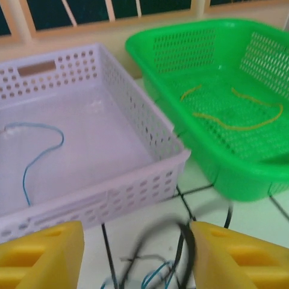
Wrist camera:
[request] Estimate how much forward motion is left before the fingertips draw level with the green basket located at <254, 178>. Answer in meters. Return JSON.
[reply] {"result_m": 0.094}
[request] remaining fingertip advance to the lilac basket located at <92, 201> (meters)? Return JSON.
[reply] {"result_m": 0.110}
[request] On which side, left or right, of the fingers is the green basket located at <254, 178>? Return JSON.
[reply] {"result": "right"}
[request] Does the lilac basket located at <92, 201> appear on the right-hand side relative to the gripper? Return JSON.
[reply] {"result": false}
